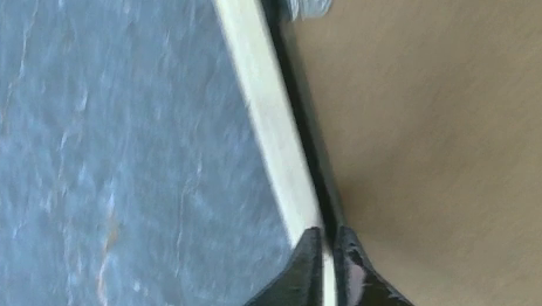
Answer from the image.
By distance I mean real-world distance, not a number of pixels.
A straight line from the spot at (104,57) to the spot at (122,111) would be 0.022 meters long.
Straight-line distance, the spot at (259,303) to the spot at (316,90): 0.084 meters.
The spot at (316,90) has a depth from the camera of 0.158 meters.
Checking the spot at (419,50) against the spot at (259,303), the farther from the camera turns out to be the spot at (419,50).
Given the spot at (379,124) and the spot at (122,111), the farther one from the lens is the spot at (122,111).
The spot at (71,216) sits 0.280 meters from the camera.
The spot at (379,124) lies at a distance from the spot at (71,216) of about 0.194 meters.
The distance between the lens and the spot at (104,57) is 0.217 meters.
